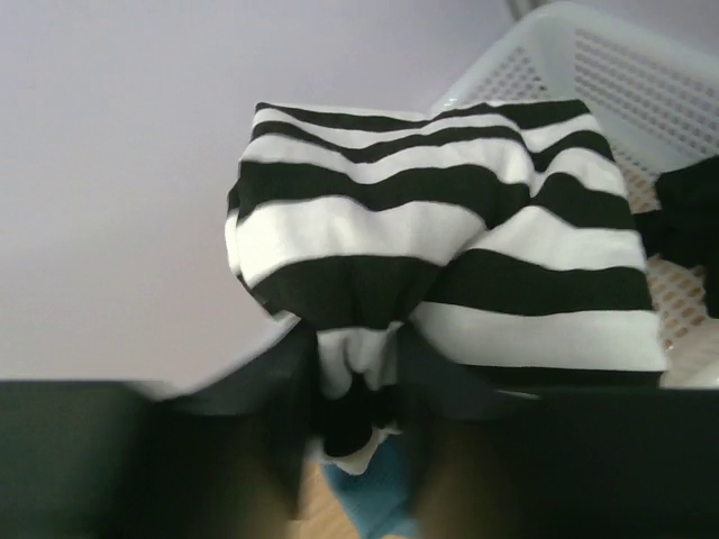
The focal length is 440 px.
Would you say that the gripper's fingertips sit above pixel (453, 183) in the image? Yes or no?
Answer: no
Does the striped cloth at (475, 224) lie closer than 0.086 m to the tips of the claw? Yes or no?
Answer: yes
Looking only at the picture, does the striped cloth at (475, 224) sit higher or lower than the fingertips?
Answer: higher
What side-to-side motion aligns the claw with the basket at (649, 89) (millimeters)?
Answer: 254 mm to the right
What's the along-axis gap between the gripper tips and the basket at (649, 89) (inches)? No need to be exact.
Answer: approx. 11 in
